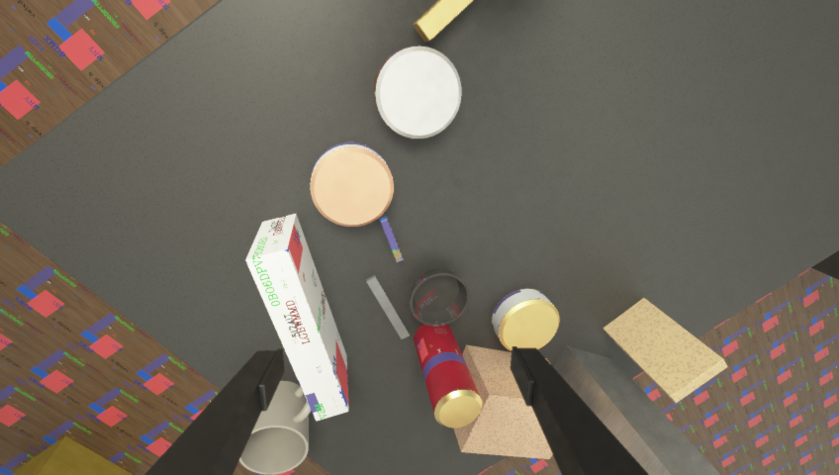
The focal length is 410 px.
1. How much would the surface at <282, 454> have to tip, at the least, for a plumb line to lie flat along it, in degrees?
3°
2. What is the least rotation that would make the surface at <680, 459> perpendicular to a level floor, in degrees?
0°
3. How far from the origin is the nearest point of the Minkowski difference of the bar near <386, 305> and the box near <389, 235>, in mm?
34 mm
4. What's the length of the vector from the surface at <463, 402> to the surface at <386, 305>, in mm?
151 mm
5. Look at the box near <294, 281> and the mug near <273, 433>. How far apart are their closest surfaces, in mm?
6 mm
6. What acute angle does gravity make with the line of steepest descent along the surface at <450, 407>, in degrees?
89°
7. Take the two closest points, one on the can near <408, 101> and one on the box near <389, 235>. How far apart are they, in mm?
92 mm
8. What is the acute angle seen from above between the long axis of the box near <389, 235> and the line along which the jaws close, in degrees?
71°
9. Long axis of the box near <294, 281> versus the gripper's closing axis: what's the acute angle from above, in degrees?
77°
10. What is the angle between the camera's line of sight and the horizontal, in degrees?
64°
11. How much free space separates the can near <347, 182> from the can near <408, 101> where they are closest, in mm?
29 mm
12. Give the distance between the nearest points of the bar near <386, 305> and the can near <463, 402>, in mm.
6 mm
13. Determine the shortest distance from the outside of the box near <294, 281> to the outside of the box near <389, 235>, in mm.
87 mm
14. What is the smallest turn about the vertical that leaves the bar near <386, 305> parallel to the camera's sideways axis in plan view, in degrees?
66°
